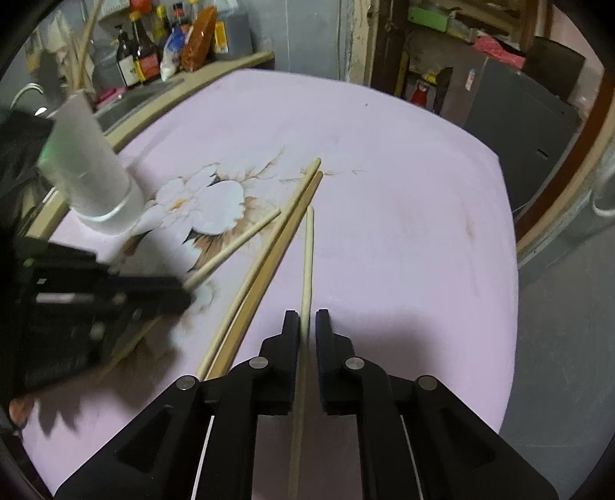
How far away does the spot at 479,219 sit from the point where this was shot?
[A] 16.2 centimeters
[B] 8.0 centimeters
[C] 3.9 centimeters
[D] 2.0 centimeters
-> [A]
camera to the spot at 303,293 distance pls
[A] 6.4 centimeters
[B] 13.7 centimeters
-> [B]
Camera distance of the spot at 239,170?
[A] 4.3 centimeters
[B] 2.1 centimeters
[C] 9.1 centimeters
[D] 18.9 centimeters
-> [D]
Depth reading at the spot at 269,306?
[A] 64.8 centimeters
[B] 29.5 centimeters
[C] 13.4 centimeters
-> [C]
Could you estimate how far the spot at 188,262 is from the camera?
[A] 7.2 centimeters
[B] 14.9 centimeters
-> [B]
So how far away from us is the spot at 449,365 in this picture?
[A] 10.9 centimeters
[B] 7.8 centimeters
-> [A]
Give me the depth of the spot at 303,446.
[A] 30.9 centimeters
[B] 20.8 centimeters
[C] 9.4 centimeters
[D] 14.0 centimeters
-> [C]
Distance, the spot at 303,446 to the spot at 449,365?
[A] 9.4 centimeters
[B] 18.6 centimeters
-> [A]
